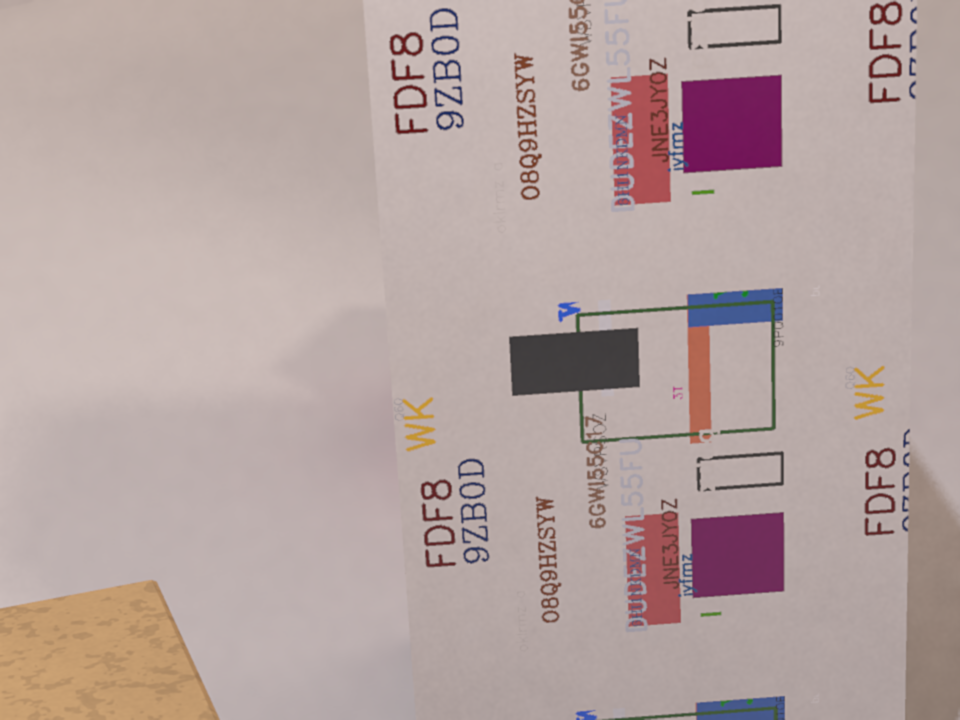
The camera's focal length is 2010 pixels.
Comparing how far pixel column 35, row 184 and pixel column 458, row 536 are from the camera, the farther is pixel column 35, row 184.
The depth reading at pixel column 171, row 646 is 25.2 cm.
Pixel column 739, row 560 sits 25.2 cm from the camera.
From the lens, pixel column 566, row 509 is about 24.9 cm away.
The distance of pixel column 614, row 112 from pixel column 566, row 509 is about 5.0 cm.
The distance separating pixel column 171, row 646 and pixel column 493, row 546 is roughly 4.2 cm.
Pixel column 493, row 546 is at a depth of 25.0 cm.
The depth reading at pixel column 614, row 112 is 23.3 cm.
